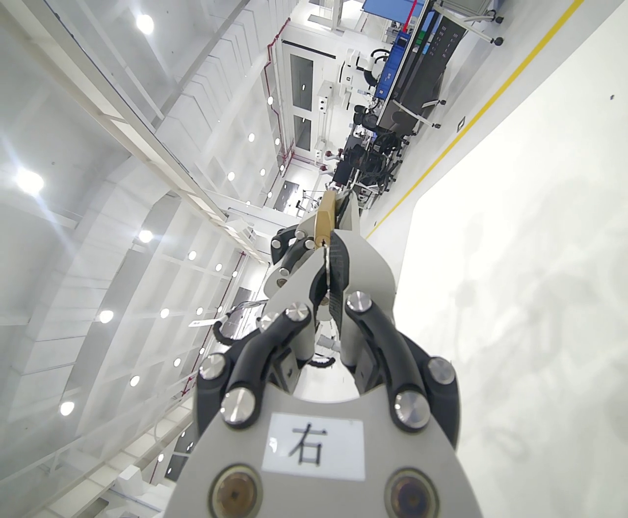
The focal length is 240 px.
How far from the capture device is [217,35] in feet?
13.517

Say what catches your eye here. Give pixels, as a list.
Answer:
- silver key (327, 269)
- lock (326, 216)

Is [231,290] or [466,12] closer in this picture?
[466,12]

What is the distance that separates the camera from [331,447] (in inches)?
2.25

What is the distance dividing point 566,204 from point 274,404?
13.35 inches

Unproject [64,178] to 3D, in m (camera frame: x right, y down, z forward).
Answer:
(-3.526, -0.915, 2.966)

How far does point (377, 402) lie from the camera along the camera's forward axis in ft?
0.220

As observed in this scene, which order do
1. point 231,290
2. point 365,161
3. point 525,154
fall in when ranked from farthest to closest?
point 231,290 → point 365,161 → point 525,154

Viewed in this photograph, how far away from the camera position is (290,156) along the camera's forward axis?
309.53 inches

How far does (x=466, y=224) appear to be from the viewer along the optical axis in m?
0.407

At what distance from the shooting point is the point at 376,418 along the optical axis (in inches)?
2.48

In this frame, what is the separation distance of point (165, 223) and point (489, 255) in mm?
5429

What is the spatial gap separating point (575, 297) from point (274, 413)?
28.7cm

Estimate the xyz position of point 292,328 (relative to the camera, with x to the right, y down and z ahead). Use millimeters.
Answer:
(-9, 31, 88)

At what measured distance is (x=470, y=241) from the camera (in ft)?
1.249

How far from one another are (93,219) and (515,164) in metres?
4.590

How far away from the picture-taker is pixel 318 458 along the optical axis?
2.19 inches

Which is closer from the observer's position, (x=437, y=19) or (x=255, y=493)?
(x=255, y=493)
